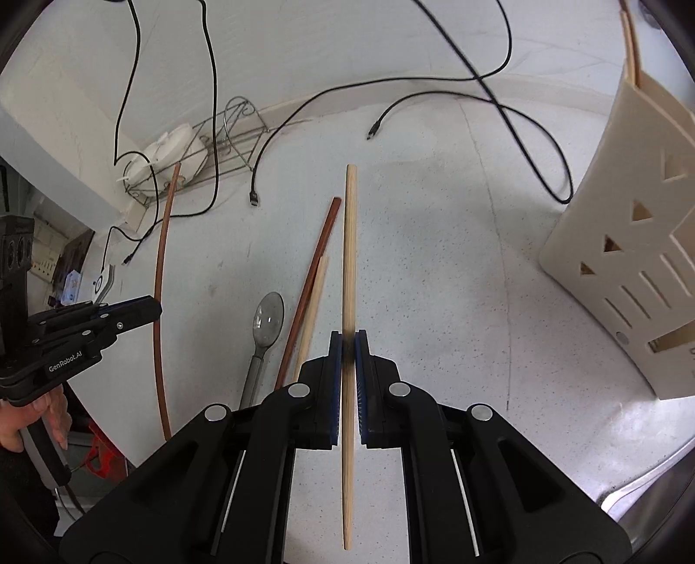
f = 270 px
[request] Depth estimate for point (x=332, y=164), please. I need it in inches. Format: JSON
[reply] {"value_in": 11.7}
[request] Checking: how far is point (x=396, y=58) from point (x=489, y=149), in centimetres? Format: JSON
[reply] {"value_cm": 17.2}
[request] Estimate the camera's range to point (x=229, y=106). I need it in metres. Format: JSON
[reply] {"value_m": 0.340}
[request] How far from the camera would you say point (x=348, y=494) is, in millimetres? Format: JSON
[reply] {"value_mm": 111}
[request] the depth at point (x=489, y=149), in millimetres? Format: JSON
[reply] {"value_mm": 238}
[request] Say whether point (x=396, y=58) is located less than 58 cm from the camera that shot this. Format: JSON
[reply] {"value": true}
